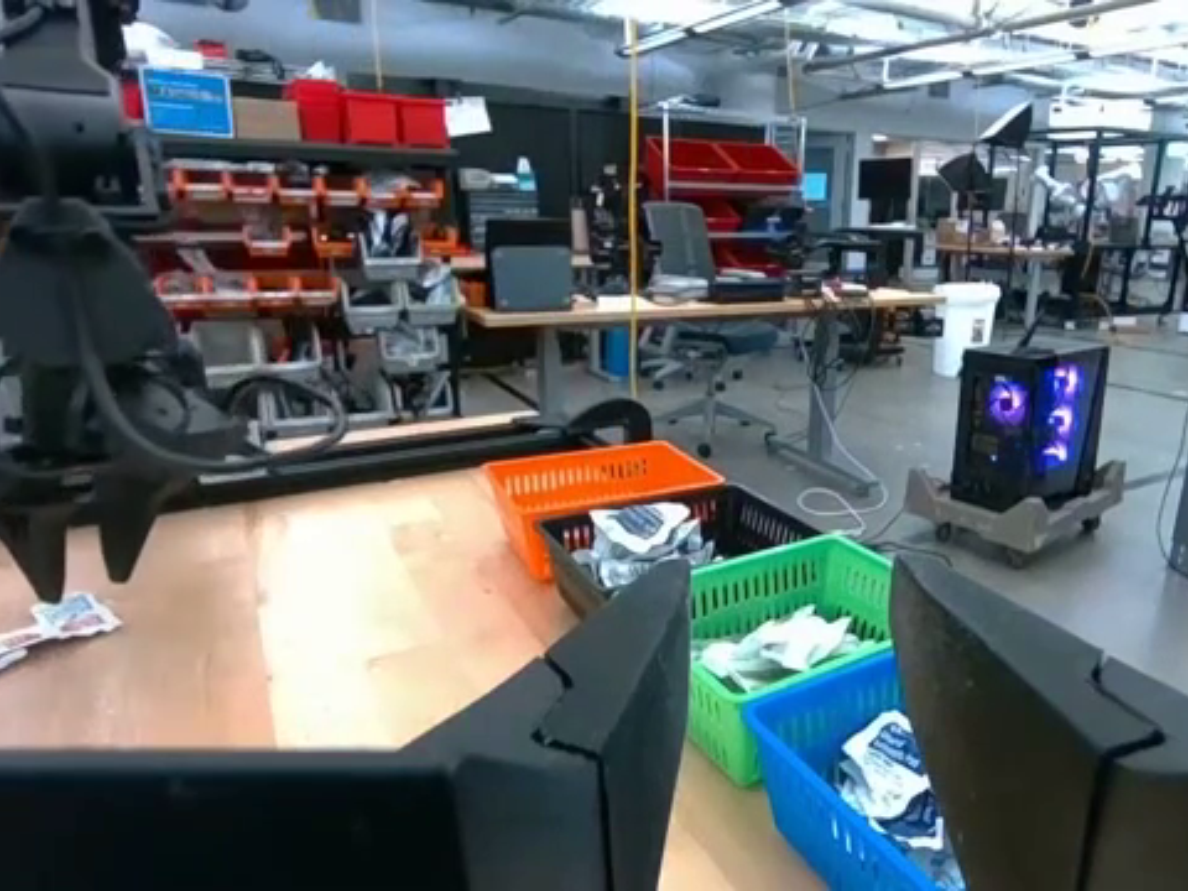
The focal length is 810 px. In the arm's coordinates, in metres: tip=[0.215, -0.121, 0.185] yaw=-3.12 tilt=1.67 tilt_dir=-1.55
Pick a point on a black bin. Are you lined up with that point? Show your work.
Black bin: pixel (748, 528)
Where the gripper would land, going straight down: below the picture
Error right in the picture ~ 0.015 m
Error up in the picture ~ 0.422 m
Picture right, in the arm's axes = (cos(yaw), sin(yaw)) = (cos(-3.12), sin(-3.12)) = (-1.000, -0.022)
Picture up, in the arm's axes = (-sin(yaw), cos(yaw)) = (0.022, -1.000)
Move = error right * picture right + error up * picture up = 0.015 * (-1.000, -0.022) + 0.422 * (0.022, -1.000) = (-0.006, -0.422) m
Goal = tip + move = (0.215, -0.121) + (-0.006, -0.422) = (0.209, -0.543) m
Length of the move = sqrt((-0.006)**2 + (-0.422)**2) = 0.422 m
Lined up (within 0.02 m)? 0.422 >= 0.02, so no
